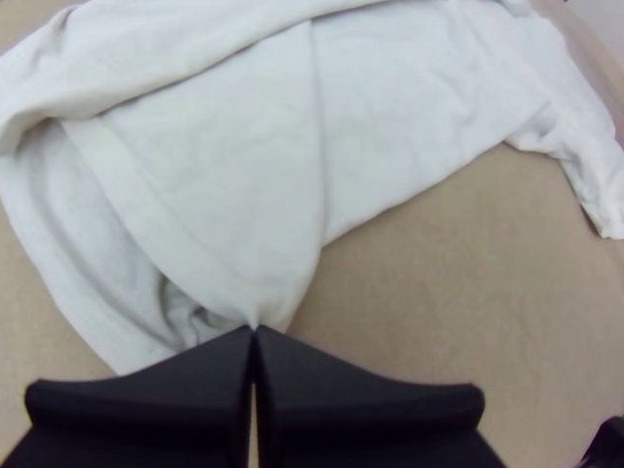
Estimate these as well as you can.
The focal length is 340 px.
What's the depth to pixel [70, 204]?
13.9 centimetres

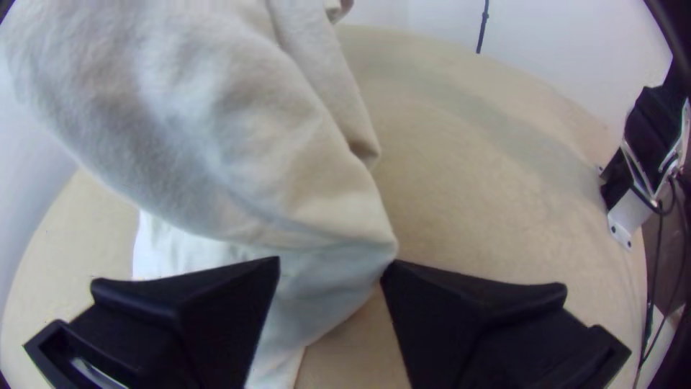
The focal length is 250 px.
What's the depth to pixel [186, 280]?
5.6 centimetres

